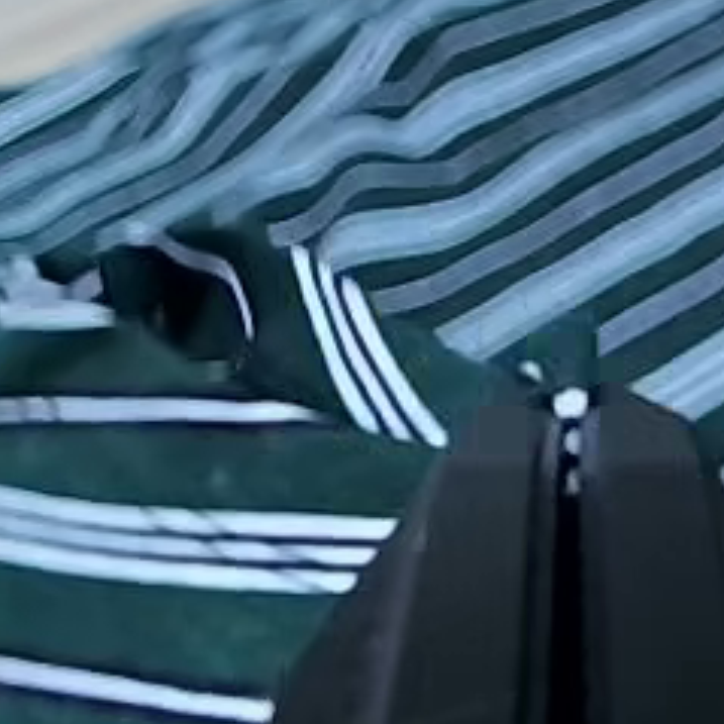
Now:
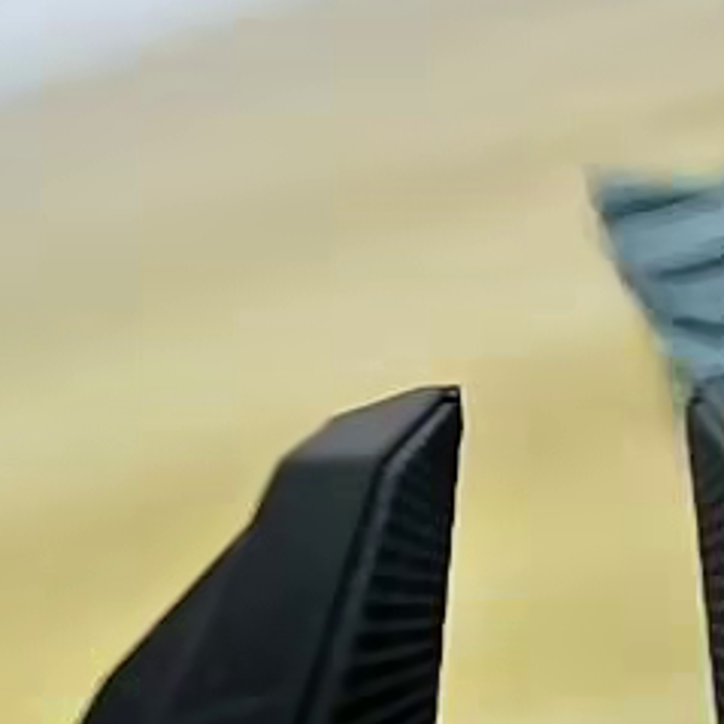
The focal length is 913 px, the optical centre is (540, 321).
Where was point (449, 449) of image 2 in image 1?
on the gripper
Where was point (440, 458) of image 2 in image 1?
on the gripper
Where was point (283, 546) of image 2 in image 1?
on the gripper
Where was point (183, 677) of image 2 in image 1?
on the gripper
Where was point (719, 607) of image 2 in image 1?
on the gripper
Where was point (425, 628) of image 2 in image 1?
on the gripper
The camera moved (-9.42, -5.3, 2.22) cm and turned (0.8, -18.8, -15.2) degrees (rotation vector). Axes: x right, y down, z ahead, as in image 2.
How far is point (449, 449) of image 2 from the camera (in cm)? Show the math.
Same point in image 1: it moves with the camera, so can't triangulate
Depth by eye ~ 9.1 cm
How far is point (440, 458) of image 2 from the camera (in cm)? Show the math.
Same point in image 1: it moves with the camera, so can't triangulate
Depth by eye ~ 8.7 cm
